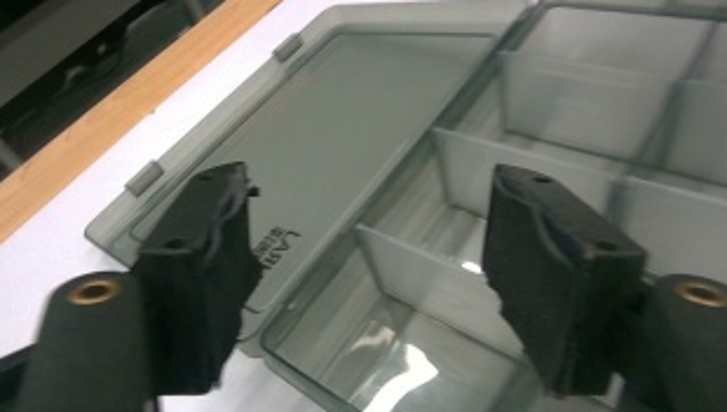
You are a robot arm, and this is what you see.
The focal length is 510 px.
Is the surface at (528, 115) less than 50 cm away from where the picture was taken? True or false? true
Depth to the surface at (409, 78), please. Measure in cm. 27.4 cm
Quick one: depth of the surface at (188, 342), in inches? 3.0 in
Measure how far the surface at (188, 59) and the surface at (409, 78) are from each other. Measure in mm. 210 mm
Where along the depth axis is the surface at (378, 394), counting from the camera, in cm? 16.7 cm
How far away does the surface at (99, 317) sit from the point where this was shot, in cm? 6.6 cm
